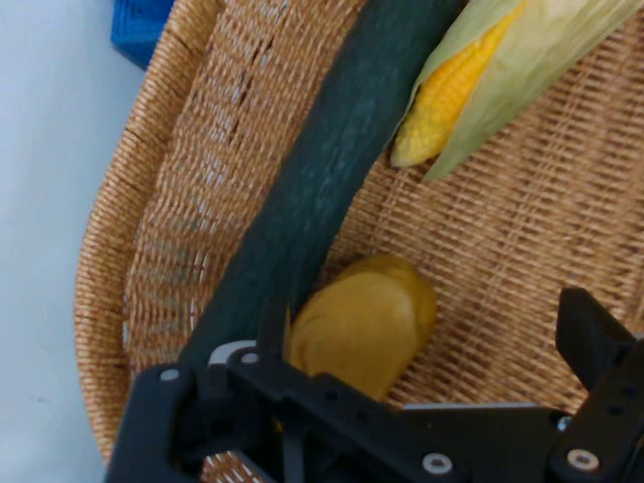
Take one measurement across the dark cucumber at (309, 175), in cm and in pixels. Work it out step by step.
Physical size ≈ 3.3 cm
Edge pixels: (284, 162), (352, 198)
Apparent size = sqrt((352 - 284)^2 + (198 - 162)^2) = 77 px
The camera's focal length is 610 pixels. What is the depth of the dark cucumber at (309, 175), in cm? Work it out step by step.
Distance from the camera = focal length * physical size / apparent size = 610 * 3.3 / 77 = 26.1 cm
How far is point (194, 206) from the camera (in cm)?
29.4
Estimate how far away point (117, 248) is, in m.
0.267
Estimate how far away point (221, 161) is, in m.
0.300
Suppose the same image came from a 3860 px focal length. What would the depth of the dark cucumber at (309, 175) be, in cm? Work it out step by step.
Distance from the camera = focal length * physical size / apparent size = 3860 * 3.3 / 77 = 165.4 cm
